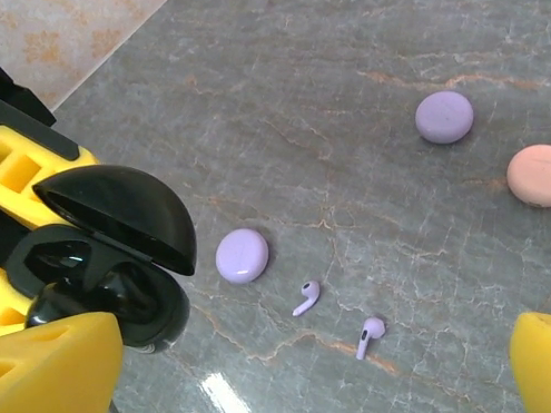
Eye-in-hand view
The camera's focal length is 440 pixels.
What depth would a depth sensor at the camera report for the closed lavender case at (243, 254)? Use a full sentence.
The closed lavender case at (243, 254) lies at roughly 38.4 centimetres from the camera.
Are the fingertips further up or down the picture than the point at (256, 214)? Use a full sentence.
In the picture, the fingertips appear further down.
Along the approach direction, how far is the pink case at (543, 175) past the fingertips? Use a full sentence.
The approach depth from the fingertips to the pink case at (543, 175) is about 22.2 centimetres.
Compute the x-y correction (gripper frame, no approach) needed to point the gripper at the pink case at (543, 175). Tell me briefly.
You'd move 17.2 centimetres right and 7.4 centimetres down.
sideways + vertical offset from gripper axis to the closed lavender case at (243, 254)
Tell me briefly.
Go 6.3 centimetres left and 16.4 centimetres down.
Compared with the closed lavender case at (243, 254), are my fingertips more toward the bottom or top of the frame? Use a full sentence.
The fingertips are nearer the bottom of the frame than the closed lavender case at (243, 254).
